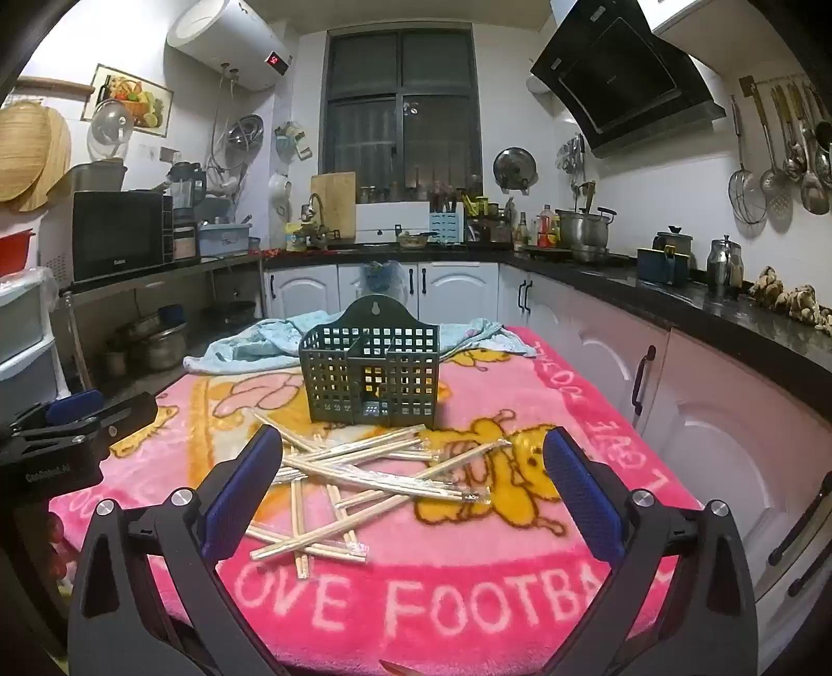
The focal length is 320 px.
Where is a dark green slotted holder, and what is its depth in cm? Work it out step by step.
Pixel: (372, 377)
Endpoints: (299, 356), (439, 363)
Span in pixels = √((439 - 299)² + (363 - 356)²) = 140 px
Actual span ≈ 17.6 cm
Depth = focal length · actual span / span in pixels = 320 · 17.6 / 140 = 40.2 cm
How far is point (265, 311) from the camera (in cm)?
162.8
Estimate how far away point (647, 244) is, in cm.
103.3
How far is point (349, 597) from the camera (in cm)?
17.7
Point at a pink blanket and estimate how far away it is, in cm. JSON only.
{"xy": [520, 598], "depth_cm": 16.9}
